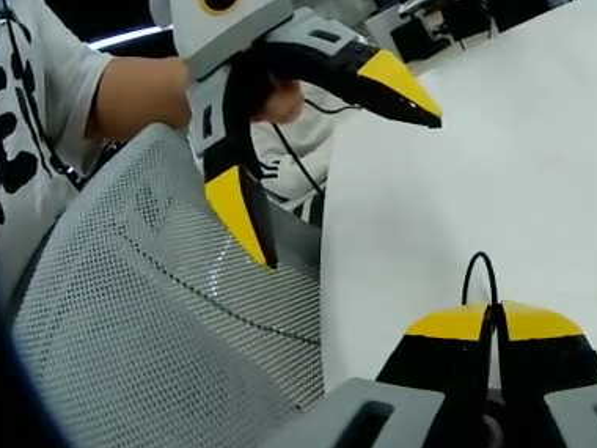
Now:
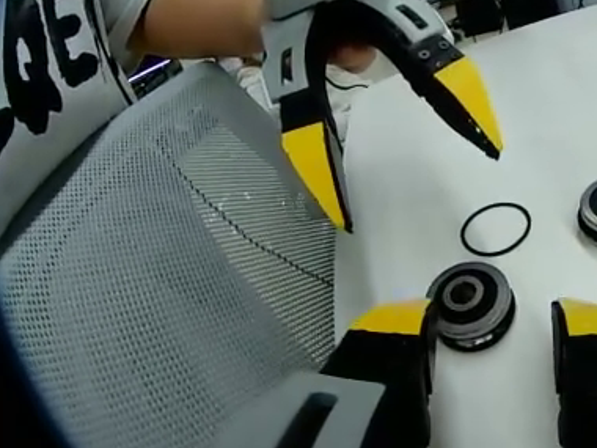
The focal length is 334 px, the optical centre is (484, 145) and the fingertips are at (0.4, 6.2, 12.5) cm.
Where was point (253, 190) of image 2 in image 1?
[220, 257]
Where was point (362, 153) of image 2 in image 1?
[341, 196]
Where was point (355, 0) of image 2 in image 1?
[268, 42]
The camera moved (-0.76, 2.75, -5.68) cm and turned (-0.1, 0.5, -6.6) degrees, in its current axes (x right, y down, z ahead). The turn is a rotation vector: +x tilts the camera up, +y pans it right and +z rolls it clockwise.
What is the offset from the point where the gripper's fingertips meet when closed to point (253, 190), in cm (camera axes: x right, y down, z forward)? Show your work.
In image 1: (220, 257)
Lens distortion: too large to triangulate
Depth by eye: about 22.1 cm
Right of the camera: about -18.6 cm
Down from the camera: about 3.7 cm
Offset = (right, down, depth) - fingertips = (-18.6, 3.7, 22.1) - (0.4, 6.2, 12.5) = (-19.0, -2.5, 9.6) cm
Is that point where the fingertips would close? no
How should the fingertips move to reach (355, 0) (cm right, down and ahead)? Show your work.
In image 1: (268, 42)
Lens distortion: too large to triangulate
Depth by eye: about 17.0 cm
Right of the camera: about -7.4 cm
Down from the camera: about -8.4 cm
Offset = (right, down, depth) - fingertips = (-7.4, -8.4, 17.0) - (0.4, 6.2, 12.5) = (-7.8, -14.6, 4.5) cm
Is that point where the fingertips would close? no
